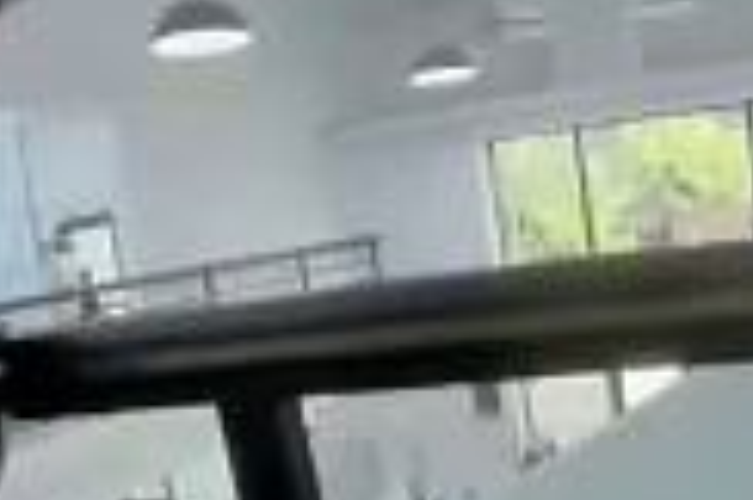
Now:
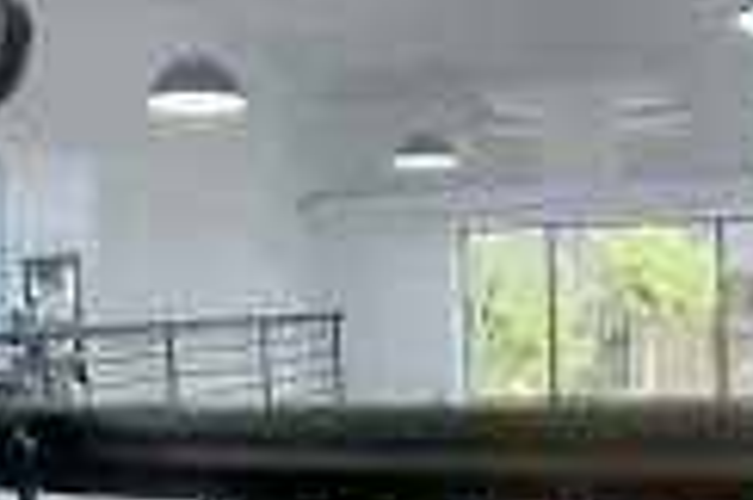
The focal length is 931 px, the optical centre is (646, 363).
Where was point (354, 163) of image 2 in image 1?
[371, 86]
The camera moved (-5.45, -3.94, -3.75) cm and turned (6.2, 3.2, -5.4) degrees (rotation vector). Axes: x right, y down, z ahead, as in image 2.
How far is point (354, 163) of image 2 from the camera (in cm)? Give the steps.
Same point in image 1: (371, 86)
Lens distortion: too large to triangulate
Depth ~ 613.2 cm
